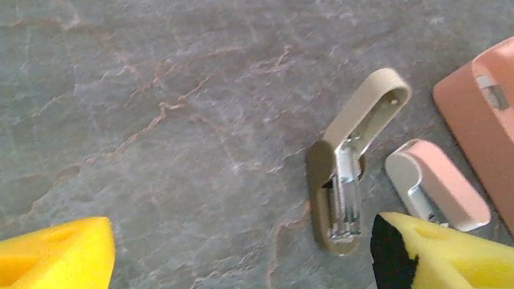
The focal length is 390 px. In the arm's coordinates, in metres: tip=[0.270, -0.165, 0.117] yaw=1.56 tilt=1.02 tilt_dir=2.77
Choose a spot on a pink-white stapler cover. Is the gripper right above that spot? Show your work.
Pink-white stapler cover: at (439, 187)
Where the gripper would land: (128, 261)
Offset right in the picture ≈ 0.187 m
Offset up in the picture ≈ 0.046 m
Picture right, in the arm's axes = (cos(yaw), sin(yaw)) = (cos(1.56), sin(1.56)) = (0.011, 1.000)
Picture up, in the arm's axes = (-sin(yaw), cos(yaw)) = (-1.000, 0.011)
Move = offset right × picture right + offset up × picture up = 0.187 × (0.011, 1.000) + 0.046 × (-1.000, 0.011) = (-0.044, 0.188) m
New position = tip + move = (0.270, -0.165) + (-0.044, 0.188) = (0.226, 0.023) m
Length of the move = √((-0.044)² + 0.188²) = 0.193 m
Lined up (within 0.02 m)? 0.193 ≥ 0.02, so no
